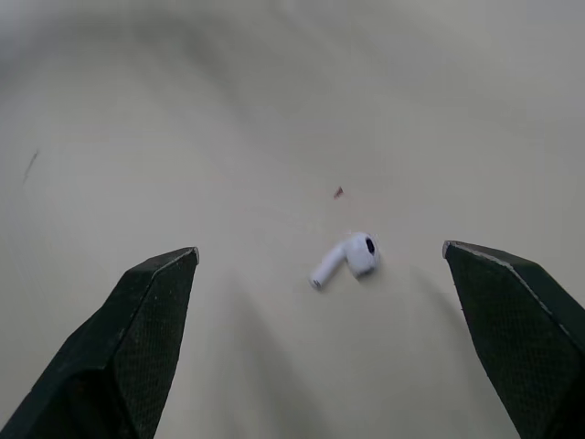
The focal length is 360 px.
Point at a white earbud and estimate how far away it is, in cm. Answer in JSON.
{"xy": [358, 251], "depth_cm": 15.2}
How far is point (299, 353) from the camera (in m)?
0.135
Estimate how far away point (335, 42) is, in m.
0.220
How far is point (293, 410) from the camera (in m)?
0.123
